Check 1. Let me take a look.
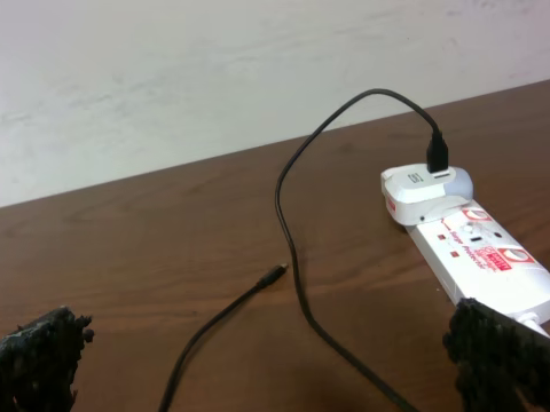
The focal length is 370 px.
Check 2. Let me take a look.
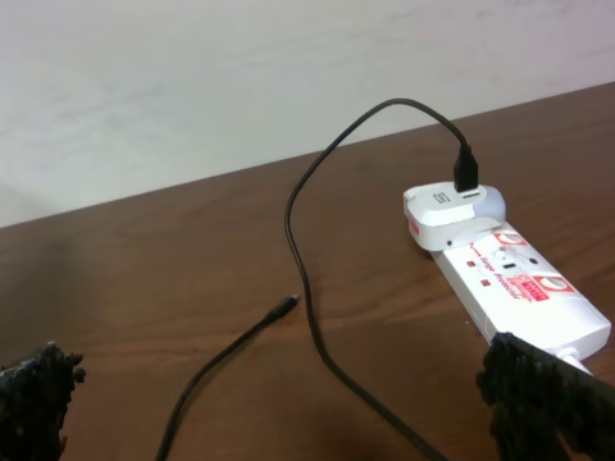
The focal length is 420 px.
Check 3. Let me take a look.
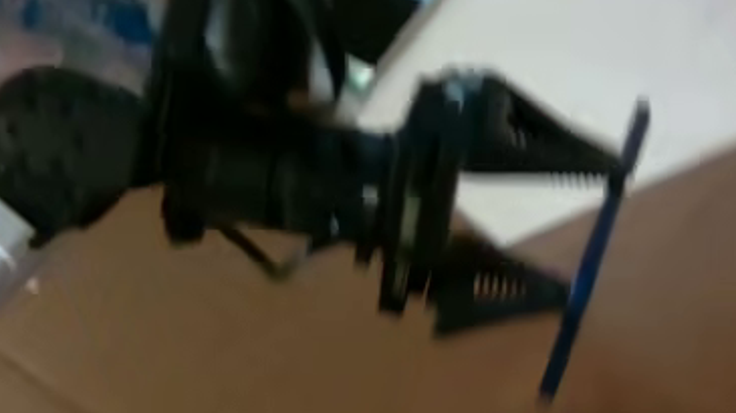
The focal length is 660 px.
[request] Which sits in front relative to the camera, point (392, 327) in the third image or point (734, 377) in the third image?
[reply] point (734, 377) in the third image
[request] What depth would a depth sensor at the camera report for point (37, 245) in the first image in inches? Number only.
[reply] 19.8
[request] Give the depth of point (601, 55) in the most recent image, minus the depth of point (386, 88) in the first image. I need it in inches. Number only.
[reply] 5.7
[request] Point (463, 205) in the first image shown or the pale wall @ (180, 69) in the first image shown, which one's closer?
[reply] point (463, 205) in the first image shown
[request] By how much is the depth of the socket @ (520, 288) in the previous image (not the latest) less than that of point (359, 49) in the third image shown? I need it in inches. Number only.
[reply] 30.1
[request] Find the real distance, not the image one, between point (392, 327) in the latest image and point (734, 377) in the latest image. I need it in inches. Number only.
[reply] 26.5
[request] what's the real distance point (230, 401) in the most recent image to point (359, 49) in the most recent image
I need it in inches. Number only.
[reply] 22.5
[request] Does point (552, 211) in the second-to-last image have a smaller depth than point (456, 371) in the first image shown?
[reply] No
